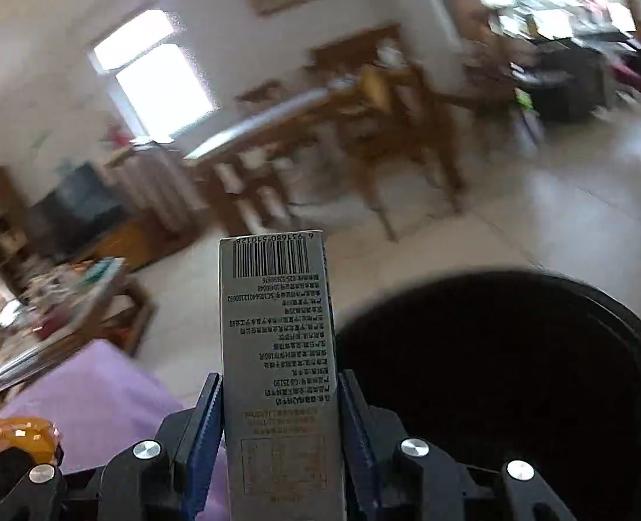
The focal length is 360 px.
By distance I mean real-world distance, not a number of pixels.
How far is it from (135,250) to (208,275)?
119.4cm

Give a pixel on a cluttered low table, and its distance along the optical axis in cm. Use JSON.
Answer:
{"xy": [57, 308], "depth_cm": 179.9}

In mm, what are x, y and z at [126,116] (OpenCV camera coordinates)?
(-1882, -1500, 3016)

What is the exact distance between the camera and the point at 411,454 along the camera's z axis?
7.2cm

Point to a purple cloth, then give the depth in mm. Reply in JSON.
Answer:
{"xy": [103, 389], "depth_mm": 401}

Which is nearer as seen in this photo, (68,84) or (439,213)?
(439,213)

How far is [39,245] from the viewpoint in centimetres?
321.8

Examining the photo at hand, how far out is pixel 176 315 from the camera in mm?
2178

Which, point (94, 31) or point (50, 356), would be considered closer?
point (50, 356)

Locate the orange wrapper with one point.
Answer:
(22, 439)

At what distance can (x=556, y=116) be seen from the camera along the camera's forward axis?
218.4cm

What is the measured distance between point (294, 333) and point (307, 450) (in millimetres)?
39

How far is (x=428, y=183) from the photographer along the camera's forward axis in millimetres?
2230

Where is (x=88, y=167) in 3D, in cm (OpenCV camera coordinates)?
(-224.0, -97.6, 293.0)

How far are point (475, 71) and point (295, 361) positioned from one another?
309.0cm

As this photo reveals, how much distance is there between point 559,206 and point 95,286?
8.666 ft

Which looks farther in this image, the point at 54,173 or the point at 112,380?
the point at 54,173

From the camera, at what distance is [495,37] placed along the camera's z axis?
1921 millimetres

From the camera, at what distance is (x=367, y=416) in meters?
0.092

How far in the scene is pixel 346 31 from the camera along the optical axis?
9.476 feet
